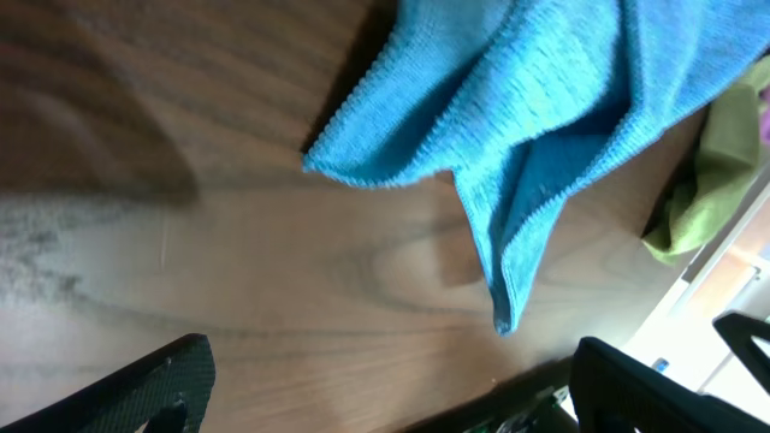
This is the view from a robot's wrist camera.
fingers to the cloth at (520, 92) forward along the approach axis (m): 0.07
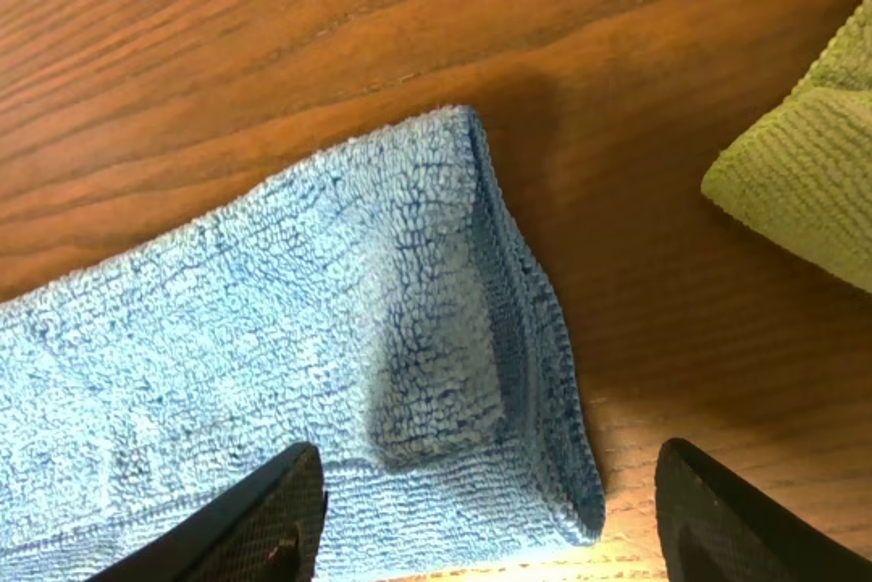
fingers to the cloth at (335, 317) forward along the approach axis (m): 0.05
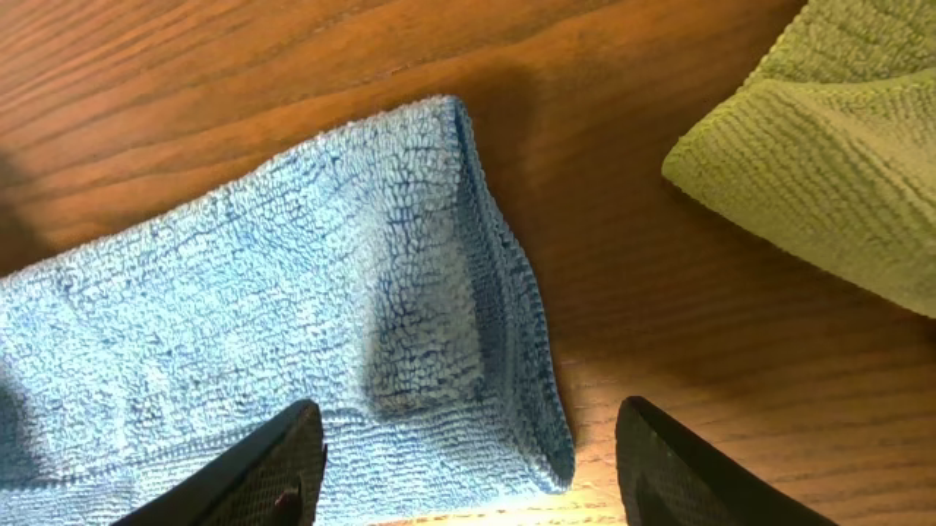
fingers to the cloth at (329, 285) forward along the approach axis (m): 0.05
